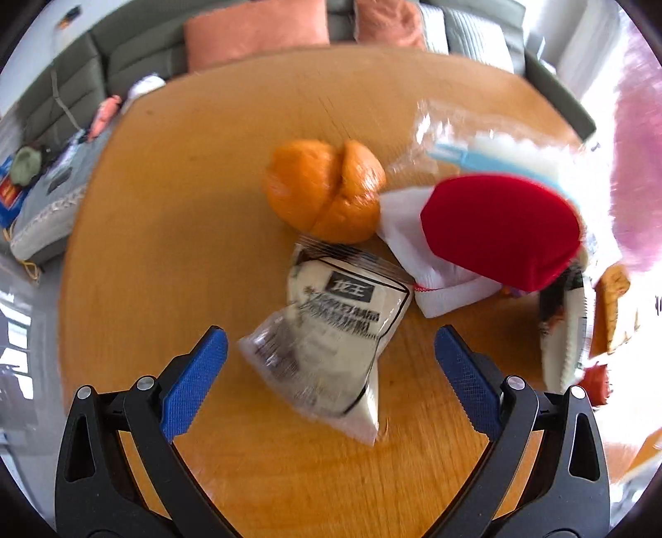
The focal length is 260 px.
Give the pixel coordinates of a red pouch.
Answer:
(501, 228)

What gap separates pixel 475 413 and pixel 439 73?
1.388ft

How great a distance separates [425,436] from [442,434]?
0.039ft

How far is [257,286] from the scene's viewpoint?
153 mm

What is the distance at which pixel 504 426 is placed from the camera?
0.046m

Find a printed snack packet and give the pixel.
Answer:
(331, 339)

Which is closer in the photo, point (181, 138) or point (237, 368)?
point (237, 368)

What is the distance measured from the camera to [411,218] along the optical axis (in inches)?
5.78

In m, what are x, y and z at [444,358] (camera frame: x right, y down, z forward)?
(0.049, 0.041, 0.100)

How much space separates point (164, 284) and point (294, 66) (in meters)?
0.314

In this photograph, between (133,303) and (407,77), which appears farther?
(407,77)

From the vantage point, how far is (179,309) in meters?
0.143

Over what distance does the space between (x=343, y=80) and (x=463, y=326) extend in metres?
0.292

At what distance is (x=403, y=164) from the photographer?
0.197 metres

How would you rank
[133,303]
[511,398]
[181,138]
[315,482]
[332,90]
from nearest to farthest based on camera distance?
[511,398], [315,482], [133,303], [181,138], [332,90]

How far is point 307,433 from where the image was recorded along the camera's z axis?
0.121 metres

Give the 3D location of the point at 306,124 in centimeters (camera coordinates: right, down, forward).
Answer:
(-2.5, -13.0, 21.3)

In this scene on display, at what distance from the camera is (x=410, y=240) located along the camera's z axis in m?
0.143

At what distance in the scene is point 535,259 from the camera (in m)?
0.091
